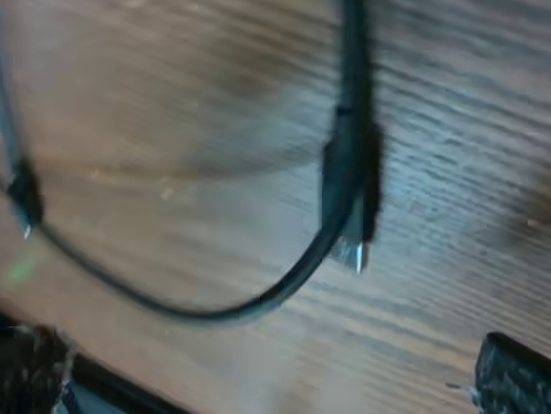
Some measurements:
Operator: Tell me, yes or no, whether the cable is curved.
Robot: Yes, the cable is curved.
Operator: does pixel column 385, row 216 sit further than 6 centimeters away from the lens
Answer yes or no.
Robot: Yes
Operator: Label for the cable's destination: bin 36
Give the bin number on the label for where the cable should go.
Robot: The cable should go in bin 36.
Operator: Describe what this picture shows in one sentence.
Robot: A blurry close-up shows a dark cable with connectors curving over a wood-grain surface, with dark gripper tips at the bottom corners.
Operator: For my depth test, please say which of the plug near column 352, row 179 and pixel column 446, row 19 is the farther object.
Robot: The plug near column 352, row 179
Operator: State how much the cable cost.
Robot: I can't tell the cable's price from the photo.
